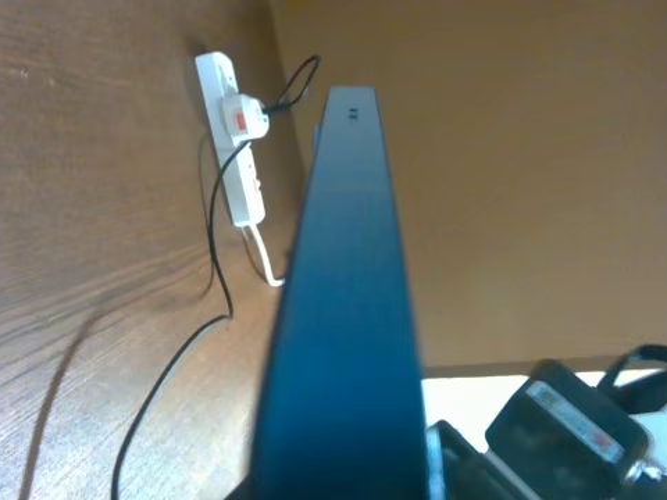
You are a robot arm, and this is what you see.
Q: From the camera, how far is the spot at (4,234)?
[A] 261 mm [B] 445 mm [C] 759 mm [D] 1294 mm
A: A
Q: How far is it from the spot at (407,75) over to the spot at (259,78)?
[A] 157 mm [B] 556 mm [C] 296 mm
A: C
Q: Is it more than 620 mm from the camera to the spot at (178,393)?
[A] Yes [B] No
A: B
